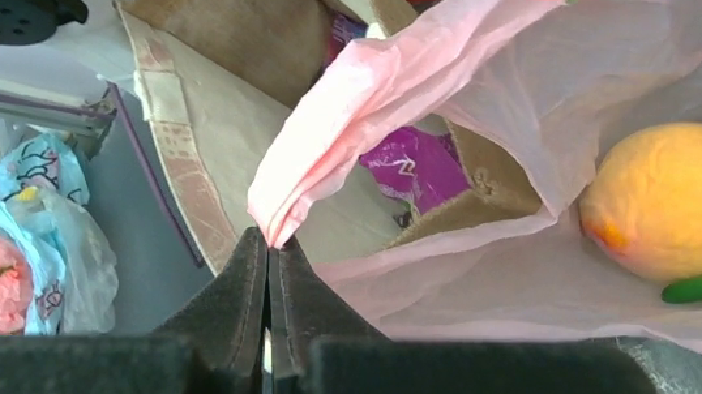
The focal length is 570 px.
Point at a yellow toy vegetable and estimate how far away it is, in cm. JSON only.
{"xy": [688, 215], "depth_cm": 24.5}
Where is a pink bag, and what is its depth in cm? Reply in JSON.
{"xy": [638, 33], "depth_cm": 23.3}
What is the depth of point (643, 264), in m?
0.26
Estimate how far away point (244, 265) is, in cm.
11.1
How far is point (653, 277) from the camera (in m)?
0.26
